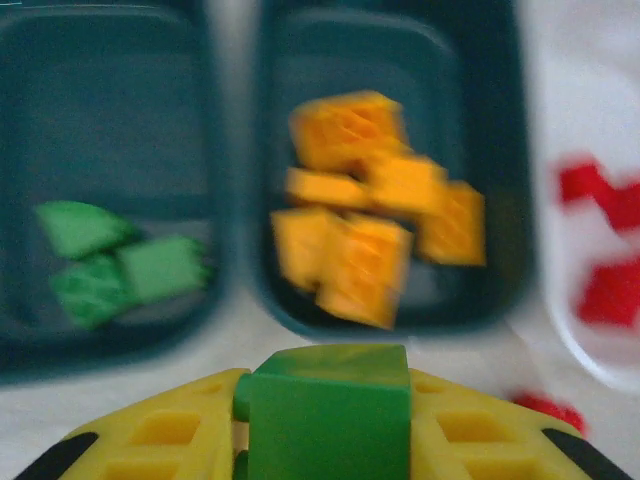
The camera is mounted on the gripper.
- Would it be a mistake to describe the small yellow brick near x=452, y=235 as being to the right of the green lego near x=81, y=229 in this photo?
- no
- A curtain drawn across the picture starting from the right side would cover which first, the green lego near x=81, y=229 or the larger yellow brick near x=338, y=129?
- the larger yellow brick
- If the robot grabbed at the view's centre and missed the red lego near x=541, y=400, which way should the next attempt move, left or right?
- right
- The arm must reach the larger yellow brick near x=338, y=129, starting from the red lego near x=541, y=400; which direction across the image is that, right or left?
- left
